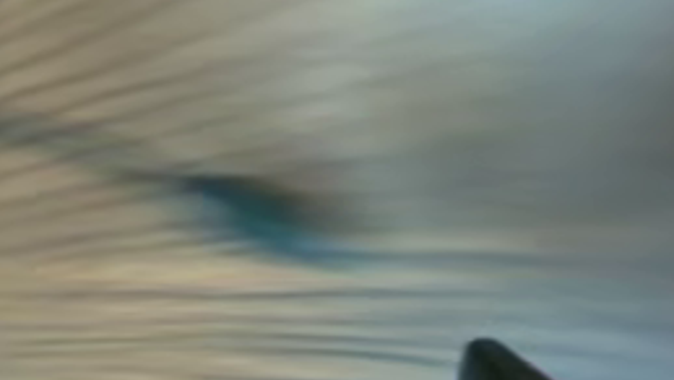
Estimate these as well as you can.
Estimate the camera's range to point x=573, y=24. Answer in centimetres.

18.0

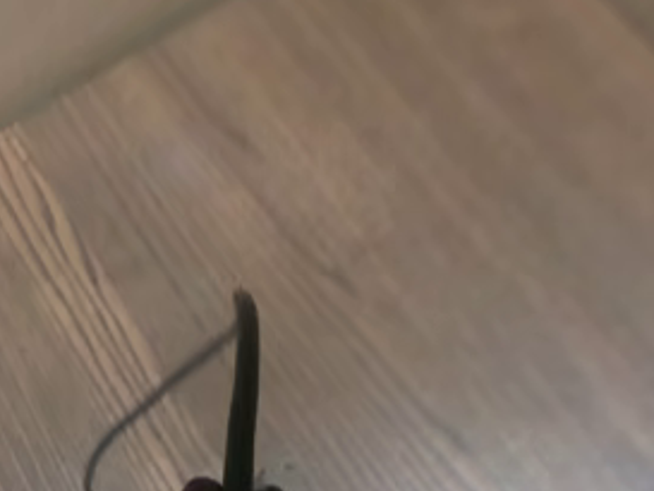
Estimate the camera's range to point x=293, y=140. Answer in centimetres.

49.5

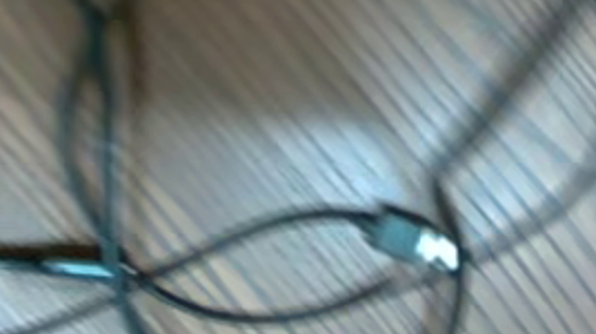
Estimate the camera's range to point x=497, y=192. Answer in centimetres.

25.7

